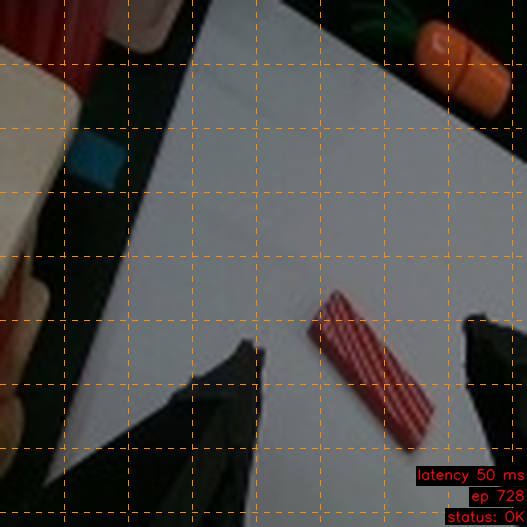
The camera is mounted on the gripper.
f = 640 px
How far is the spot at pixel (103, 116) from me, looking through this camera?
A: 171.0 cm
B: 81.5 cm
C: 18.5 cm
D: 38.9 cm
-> D
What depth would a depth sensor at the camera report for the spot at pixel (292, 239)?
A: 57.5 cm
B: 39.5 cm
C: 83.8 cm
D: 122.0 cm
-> B
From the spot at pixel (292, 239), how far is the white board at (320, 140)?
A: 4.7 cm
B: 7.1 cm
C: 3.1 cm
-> B
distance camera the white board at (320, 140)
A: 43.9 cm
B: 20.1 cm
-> A
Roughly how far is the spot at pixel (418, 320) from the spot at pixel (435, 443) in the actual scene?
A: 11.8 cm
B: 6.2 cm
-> B
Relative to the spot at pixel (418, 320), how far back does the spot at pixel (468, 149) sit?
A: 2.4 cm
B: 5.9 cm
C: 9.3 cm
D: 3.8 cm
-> C
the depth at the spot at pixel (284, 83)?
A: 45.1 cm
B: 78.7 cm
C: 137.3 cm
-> A
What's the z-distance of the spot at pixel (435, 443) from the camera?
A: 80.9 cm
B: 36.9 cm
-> B
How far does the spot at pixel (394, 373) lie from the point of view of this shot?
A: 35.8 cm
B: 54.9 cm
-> A
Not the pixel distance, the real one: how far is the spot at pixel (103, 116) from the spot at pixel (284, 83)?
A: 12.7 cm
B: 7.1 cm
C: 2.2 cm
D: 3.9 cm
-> A
